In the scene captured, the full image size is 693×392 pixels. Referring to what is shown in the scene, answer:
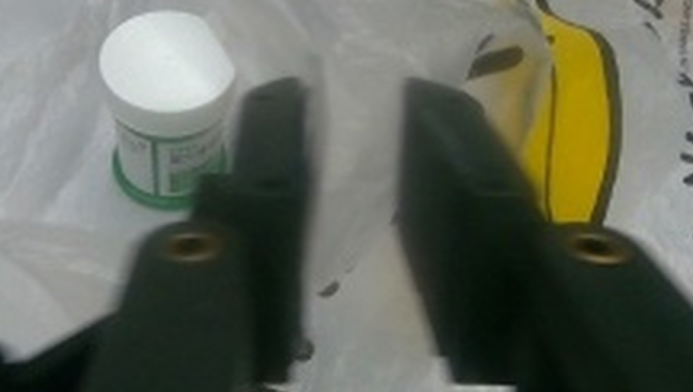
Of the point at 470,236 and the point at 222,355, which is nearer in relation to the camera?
the point at 222,355

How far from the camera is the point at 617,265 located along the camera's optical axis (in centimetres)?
7.2

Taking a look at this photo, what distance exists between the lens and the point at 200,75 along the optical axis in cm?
19.5

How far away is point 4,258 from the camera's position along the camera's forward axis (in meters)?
0.212

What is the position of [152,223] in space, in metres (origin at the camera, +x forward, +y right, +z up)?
(0.228, -0.064, -0.009)

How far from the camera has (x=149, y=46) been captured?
19.8 cm

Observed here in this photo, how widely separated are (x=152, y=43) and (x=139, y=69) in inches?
0.41

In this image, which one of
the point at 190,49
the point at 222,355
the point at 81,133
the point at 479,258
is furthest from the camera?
the point at 81,133

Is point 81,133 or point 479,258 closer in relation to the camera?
point 479,258

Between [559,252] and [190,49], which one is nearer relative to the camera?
[559,252]

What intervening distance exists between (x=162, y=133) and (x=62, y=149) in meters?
0.062

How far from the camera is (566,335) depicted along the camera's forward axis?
6.6 centimetres

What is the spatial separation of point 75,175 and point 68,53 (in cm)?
5.7

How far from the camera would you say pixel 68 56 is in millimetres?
258

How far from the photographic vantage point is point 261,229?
0.077 meters

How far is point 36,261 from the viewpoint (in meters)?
0.214

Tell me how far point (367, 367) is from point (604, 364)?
0.532 ft

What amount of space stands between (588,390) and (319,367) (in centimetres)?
15.9

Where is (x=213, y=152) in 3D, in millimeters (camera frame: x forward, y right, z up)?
(213, -41, 13)

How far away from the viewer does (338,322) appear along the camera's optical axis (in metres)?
0.224

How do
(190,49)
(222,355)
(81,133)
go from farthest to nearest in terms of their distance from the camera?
(81,133), (190,49), (222,355)

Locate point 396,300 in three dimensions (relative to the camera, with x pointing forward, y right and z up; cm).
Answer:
(23.1, 1.5, -3.3)
